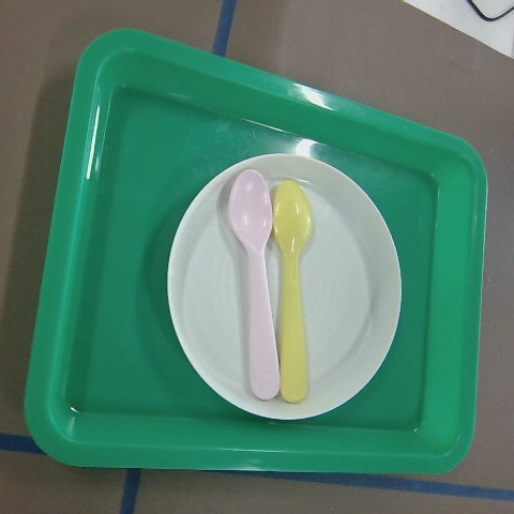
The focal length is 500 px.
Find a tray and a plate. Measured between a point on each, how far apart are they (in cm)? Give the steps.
Tray: at (75, 321), depth ≈ 31.8 cm
Plate: at (349, 299), depth ≈ 37.8 cm
Gap across the image ≈ 19.4 cm
Depth gap = 37.8 − 31.8 = 6.0 cm
Distance = √(gap across the image² + depth gap²) = √(19.4² + 6.0²) = 20.3 cm
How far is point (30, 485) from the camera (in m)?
0.31
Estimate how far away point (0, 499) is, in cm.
30.3
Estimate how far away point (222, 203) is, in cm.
34.8
